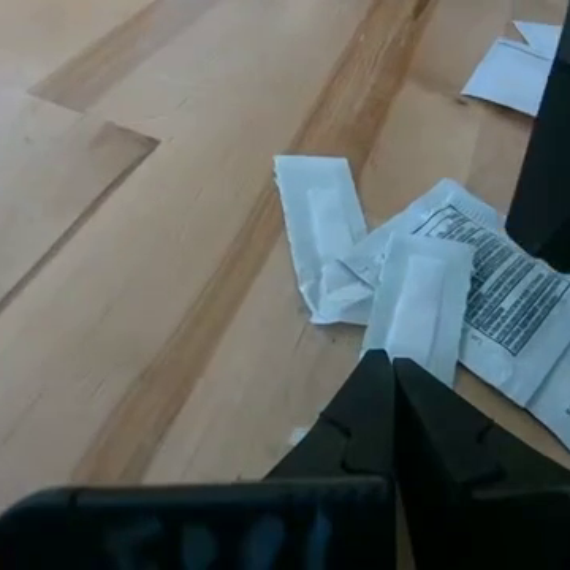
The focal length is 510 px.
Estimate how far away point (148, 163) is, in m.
0.137
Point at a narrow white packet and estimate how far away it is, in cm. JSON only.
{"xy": [420, 300], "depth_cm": 12.3}
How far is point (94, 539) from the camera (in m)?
0.036
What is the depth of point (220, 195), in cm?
13.5
